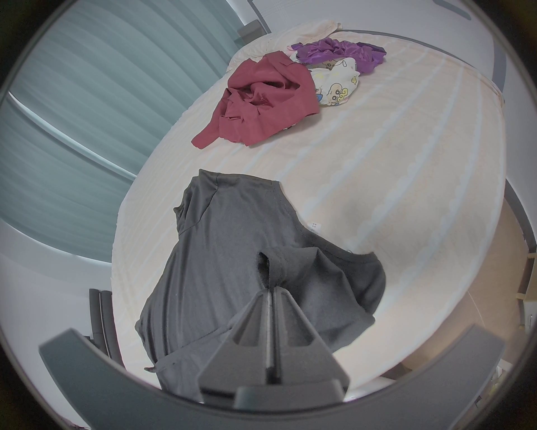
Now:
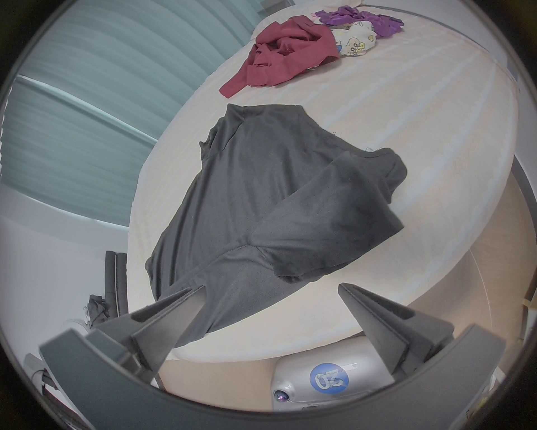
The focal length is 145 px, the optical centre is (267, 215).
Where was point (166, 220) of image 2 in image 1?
[150, 283]
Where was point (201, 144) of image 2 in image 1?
[176, 209]
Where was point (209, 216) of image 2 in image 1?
[193, 297]
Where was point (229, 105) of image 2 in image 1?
[200, 170]
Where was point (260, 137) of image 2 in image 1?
[236, 217]
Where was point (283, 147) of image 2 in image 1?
[260, 236]
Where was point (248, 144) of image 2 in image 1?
[224, 222]
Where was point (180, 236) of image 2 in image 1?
[167, 308]
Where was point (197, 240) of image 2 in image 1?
[185, 317]
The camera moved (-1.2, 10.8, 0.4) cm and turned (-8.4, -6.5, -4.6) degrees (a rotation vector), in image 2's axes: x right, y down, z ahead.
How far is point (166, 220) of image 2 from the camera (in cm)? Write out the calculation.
Same point in image 1: (150, 283)
Lens distortion: too large to triangulate
Depth ≈ 39.1 cm
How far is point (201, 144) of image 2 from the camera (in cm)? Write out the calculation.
Same point in image 1: (176, 209)
Lens distortion: too large to triangulate
Depth ≈ 33.7 cm
